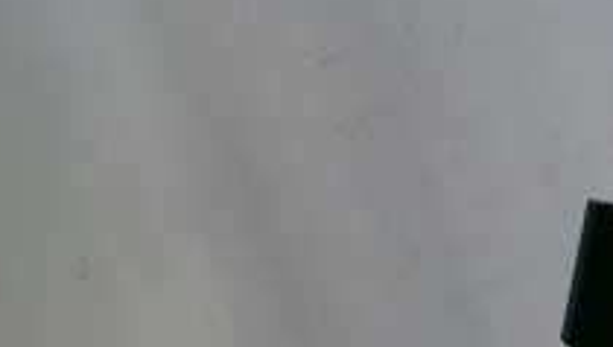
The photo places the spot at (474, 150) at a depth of 26.4 cm.
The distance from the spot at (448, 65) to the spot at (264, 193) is 8.8 cm.
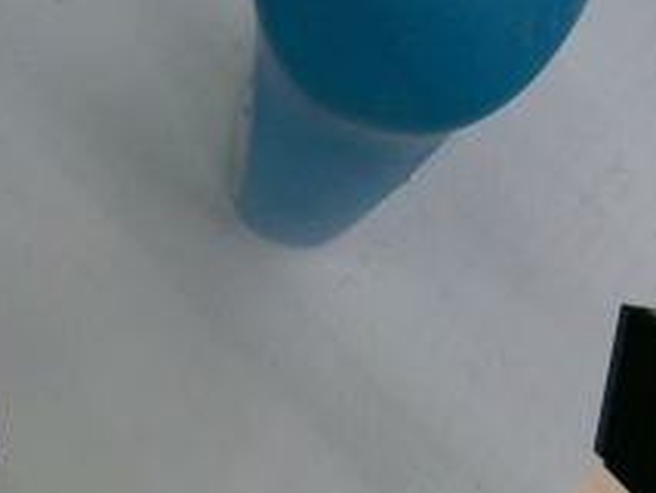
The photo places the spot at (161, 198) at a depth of 24.4 cm.
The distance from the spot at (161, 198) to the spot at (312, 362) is 8.2 cm.
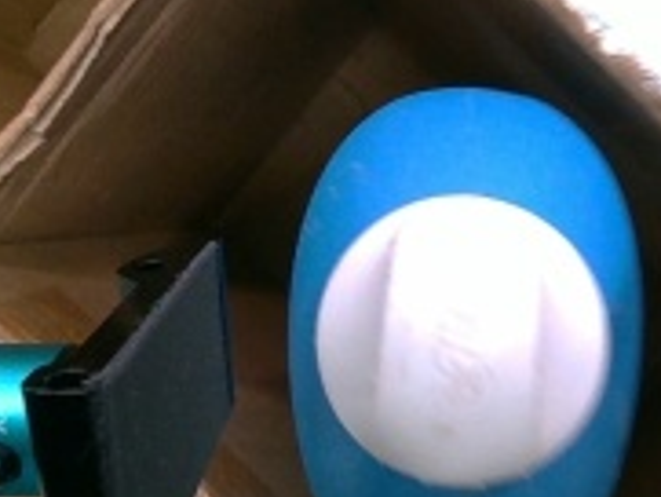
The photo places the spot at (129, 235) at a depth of 21.1 cm.
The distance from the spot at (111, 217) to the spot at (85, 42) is 7.1 cm.
